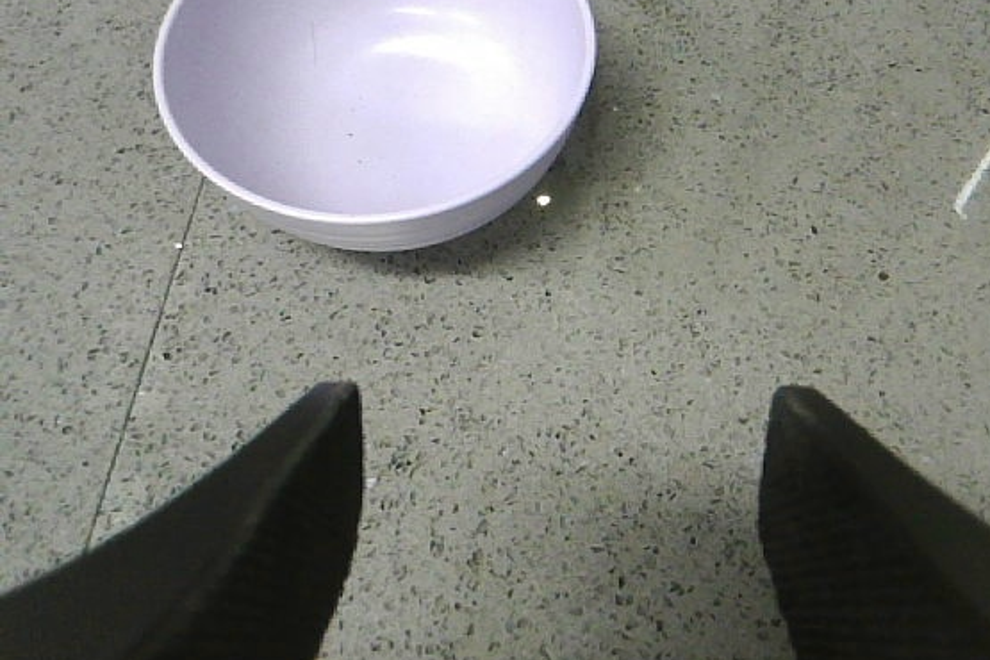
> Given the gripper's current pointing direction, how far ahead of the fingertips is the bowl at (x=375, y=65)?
22.4 cm
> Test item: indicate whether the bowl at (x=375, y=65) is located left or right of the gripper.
Left
